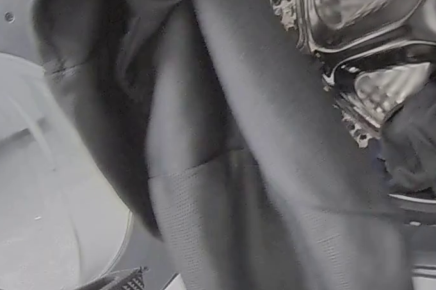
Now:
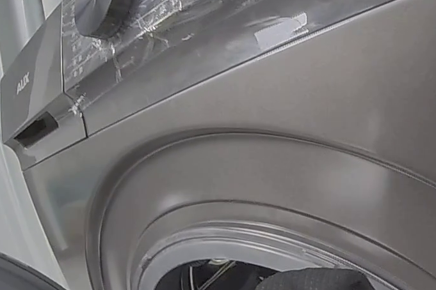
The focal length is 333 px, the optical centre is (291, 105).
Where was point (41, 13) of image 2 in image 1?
out of view
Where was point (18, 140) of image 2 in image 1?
out of view
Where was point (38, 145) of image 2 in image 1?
out of view
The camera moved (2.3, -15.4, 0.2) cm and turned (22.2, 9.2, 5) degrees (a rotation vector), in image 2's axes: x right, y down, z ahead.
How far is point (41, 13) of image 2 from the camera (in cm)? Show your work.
Match in image 1: out of view, so can't triangulate
Depth by eye ≈ 108.8 cm
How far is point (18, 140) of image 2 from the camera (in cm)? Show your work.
Match in image 1: out of view, so can't triangulate
Depth by eye ≈ 31.7 cm
